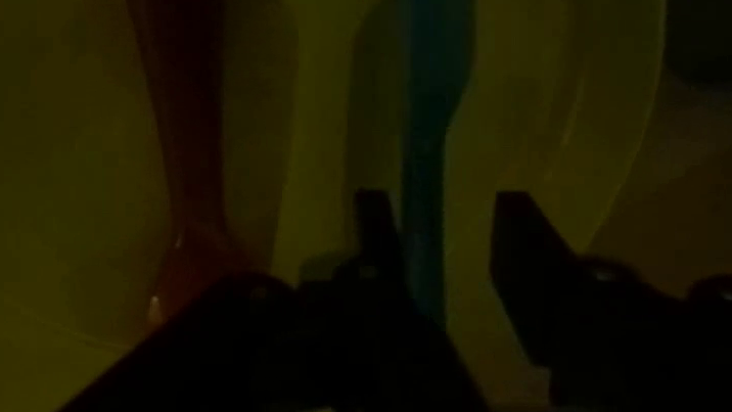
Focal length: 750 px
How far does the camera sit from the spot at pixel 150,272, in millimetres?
Depth: 187 millimetres.
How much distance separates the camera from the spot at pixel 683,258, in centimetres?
It's roughly 25.8 centimetres from the lens.
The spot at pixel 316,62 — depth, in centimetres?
I'd estimate 16.5 centimetres.
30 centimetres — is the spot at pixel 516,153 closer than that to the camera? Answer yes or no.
yes
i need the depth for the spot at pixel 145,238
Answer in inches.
It's roughly 7.1 inches from the lens.
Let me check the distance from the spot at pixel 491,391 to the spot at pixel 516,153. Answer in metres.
Straight line: 0.105 metres.
